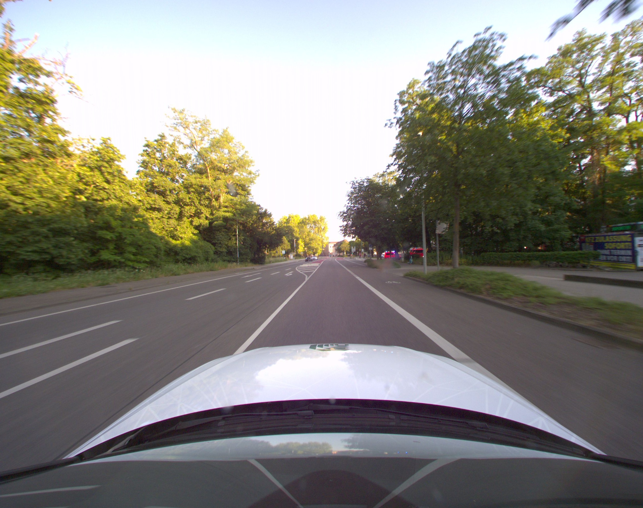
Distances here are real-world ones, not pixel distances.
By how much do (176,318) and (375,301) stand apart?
571cm

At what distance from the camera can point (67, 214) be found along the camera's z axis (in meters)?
14.3

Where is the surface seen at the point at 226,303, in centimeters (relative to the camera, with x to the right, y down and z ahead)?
(-326, 165, 790)

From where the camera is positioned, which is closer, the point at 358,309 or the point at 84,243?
the point at 358,309

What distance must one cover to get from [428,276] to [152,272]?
20.9 m

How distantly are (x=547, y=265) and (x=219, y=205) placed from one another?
38.8 m

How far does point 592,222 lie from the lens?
26.7m

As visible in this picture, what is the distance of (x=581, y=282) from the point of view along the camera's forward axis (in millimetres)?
9836

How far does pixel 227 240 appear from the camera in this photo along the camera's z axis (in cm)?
3583

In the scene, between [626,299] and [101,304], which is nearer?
[626,299]

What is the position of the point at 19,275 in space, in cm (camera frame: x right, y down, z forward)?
(-1673, 125, 1312)

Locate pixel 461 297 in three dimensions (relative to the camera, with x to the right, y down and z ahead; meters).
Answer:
(4.84, 1.56, 8.58)

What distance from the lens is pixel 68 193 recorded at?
48.4 ft

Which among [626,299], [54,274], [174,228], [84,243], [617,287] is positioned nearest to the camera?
[626,299]

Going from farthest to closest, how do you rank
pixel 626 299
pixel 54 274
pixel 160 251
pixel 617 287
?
pixel 160 251 > pixel 54 274 > pixel 617 287 > pixel 626 299

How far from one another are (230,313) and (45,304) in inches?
353

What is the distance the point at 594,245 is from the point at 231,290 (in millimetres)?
28691

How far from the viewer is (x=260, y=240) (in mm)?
43551

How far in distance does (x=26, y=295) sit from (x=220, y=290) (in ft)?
30.2

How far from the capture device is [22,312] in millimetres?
8546

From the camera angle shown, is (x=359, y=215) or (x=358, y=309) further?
(x=359, y=215)

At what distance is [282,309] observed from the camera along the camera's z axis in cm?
682

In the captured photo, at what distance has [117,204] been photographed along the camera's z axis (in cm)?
1864
